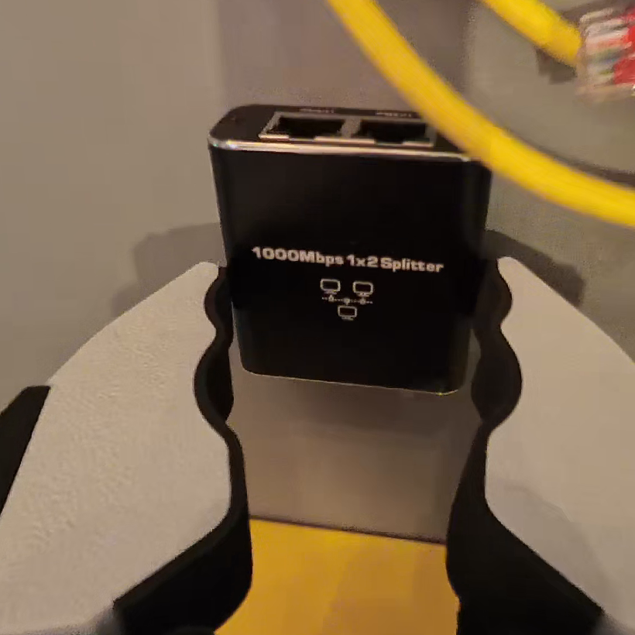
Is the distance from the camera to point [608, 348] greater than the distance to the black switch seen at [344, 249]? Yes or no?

no

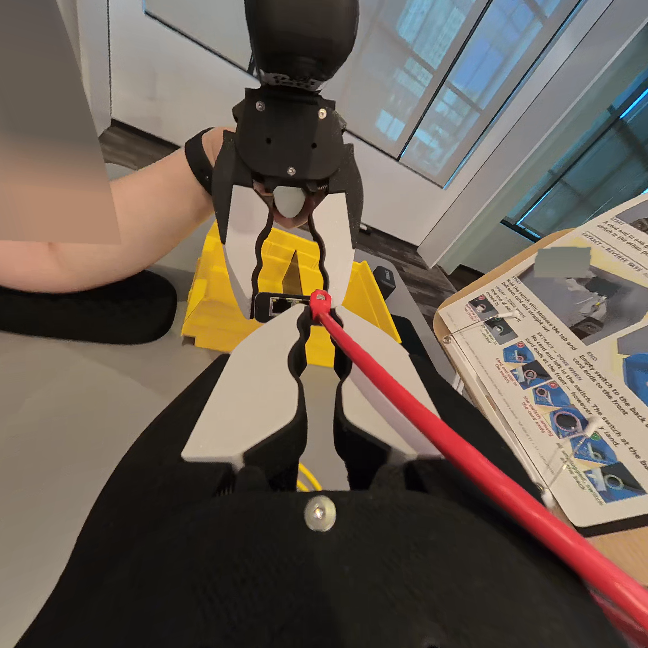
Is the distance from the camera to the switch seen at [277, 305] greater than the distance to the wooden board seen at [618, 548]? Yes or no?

no

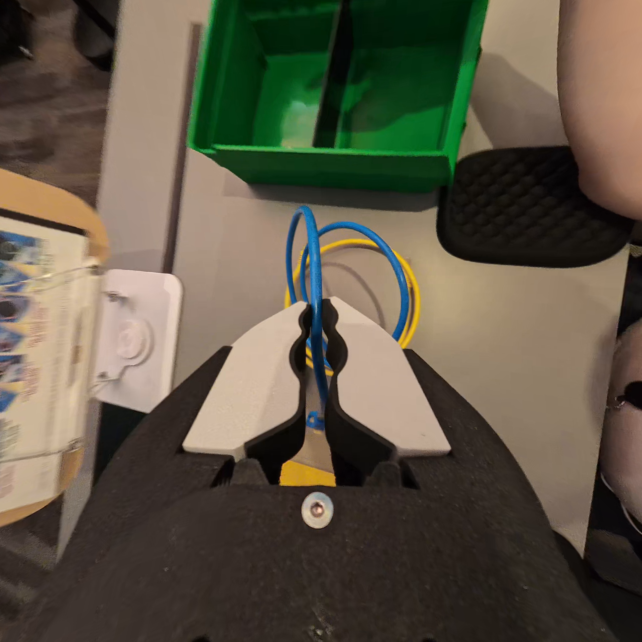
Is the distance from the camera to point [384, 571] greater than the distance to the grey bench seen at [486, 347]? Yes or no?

no

